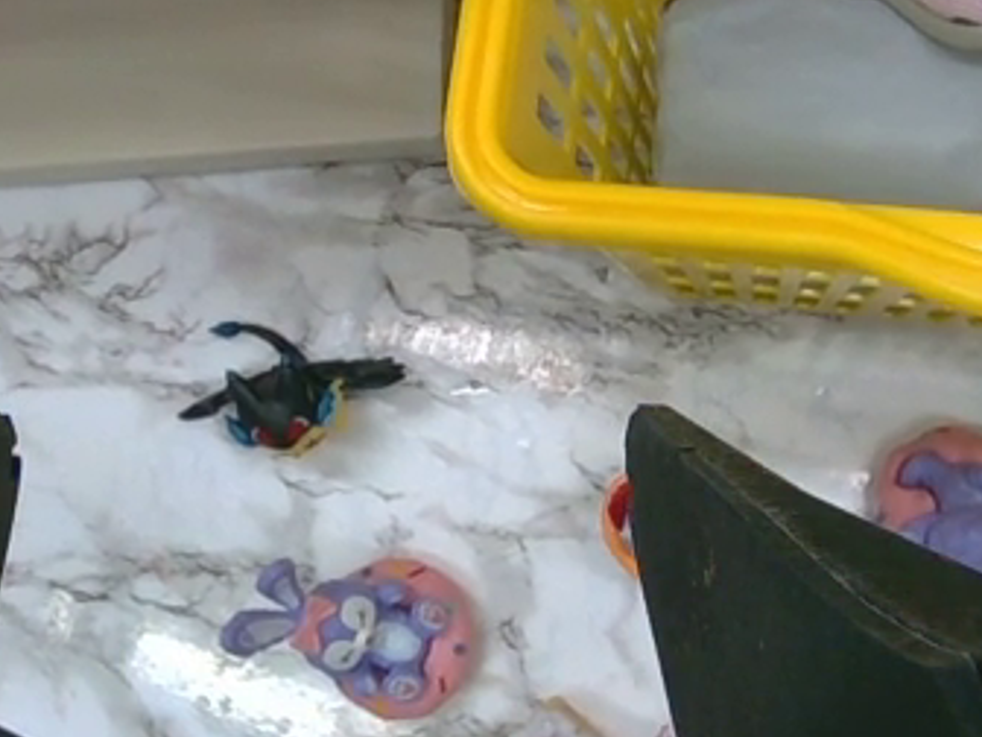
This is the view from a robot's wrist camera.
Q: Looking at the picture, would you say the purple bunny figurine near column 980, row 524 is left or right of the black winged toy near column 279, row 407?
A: right
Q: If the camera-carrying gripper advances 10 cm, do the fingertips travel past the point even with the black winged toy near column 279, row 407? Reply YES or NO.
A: NO.
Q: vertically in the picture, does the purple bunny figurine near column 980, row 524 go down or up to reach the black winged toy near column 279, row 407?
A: up
